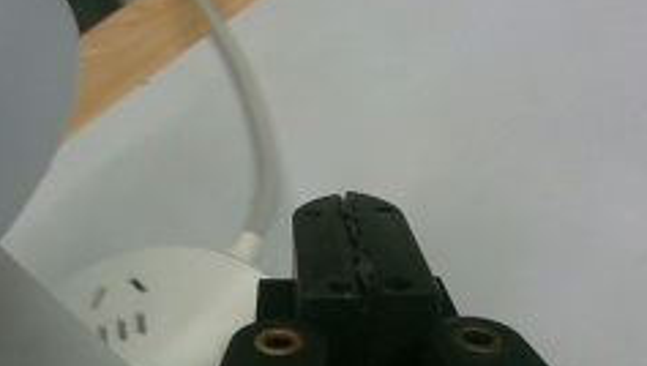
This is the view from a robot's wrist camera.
For the spot at pixel (x=58, y=23) and the spot at pixel (x=427, y=146), which is farther from the camera?
Answer:
The spot at pixel (x=427, y=146)
What is the distance between the spot at pixel (x=459, y=121) and the spot at pixel (x=618, y=167), measured point to point?
Answer:
2.4 inches
Identify whichever of the spot at pixel (x=618, y=167) and the spot at pixel (x=451, y=75) lies farther from the camera.
Answer:
The spot at pixel (x=451, y=75)
The spot at pixel (x=244, y=12) nearer to the lens than the spot at pixel (x=558, y=45)? Reply YES or NO.
Answer:
NO
